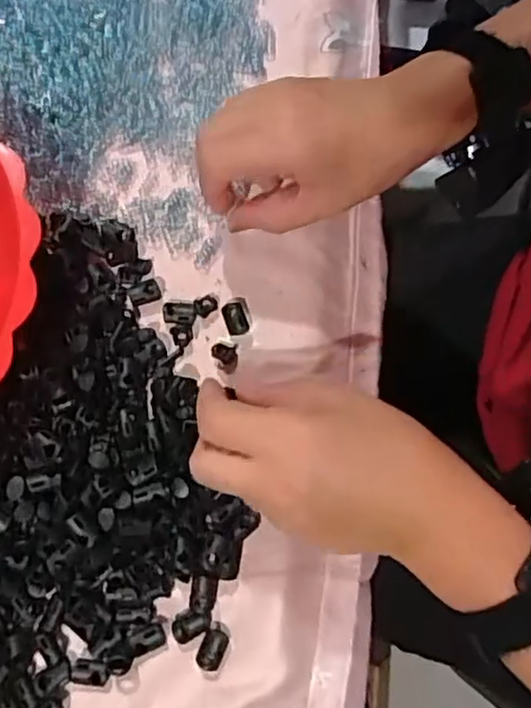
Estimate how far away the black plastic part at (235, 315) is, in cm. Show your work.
Opposite edges: (230, 301), (242, 335)
Real size ≈ 2.3 cm
Size in the image = sqrt((242 - 230)^2 + (335 - 301)^2) = 36 px
Focal length ≈ 660 px
Depth = focal length * real size / size in the image = 660 * 2.3 / 36 = 42.2 cm
